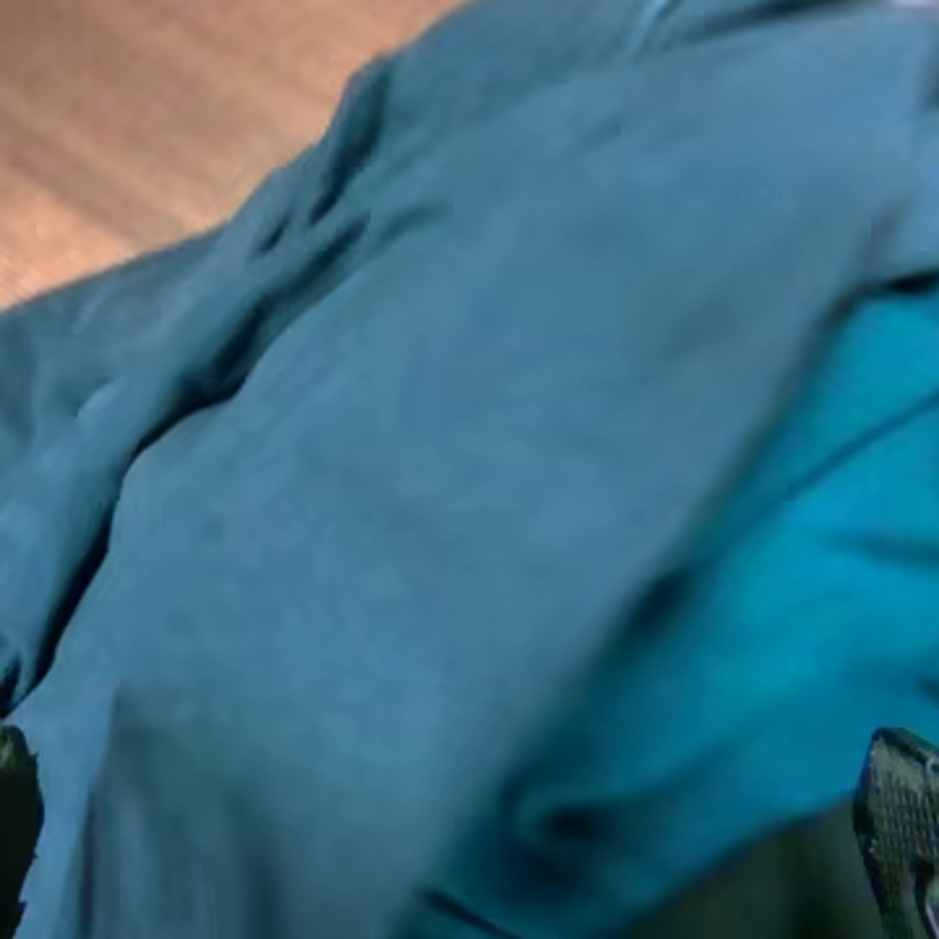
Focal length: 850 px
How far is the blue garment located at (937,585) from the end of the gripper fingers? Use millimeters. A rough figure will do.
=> 99 millimeters.
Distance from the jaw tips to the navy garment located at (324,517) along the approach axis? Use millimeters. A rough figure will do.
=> 61 millimeters.
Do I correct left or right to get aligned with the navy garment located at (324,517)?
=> Left.
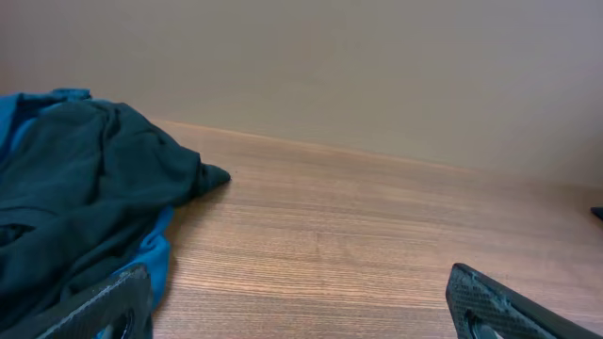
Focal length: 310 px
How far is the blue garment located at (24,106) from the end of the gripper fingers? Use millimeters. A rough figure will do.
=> 392 millimeters.
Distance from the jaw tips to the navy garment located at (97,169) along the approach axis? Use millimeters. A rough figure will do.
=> 191 millimeters.
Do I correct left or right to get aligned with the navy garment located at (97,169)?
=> Left.
